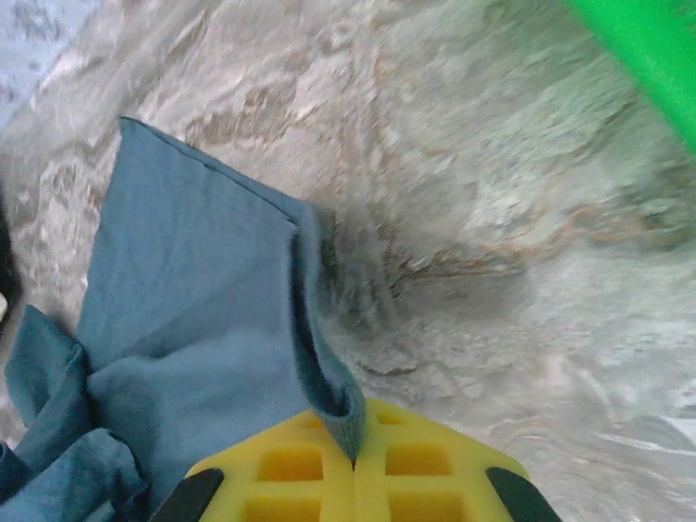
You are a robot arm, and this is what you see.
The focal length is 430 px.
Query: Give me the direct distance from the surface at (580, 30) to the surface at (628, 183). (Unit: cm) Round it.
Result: Close to 8 centimeters.
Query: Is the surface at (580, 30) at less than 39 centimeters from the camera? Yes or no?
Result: Yes.
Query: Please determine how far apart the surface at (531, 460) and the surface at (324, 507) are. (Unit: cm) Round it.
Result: Looks like 21 centimeters.
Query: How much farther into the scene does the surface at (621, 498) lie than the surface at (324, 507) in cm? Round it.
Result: Around 15 centimeters deeper.
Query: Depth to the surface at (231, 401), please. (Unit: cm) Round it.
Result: 32 centimeters, roughly.
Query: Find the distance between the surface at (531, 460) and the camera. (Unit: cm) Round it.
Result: It's about 22 centimeters away.
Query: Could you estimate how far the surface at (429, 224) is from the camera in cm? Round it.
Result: I'd say 25 centimeters.
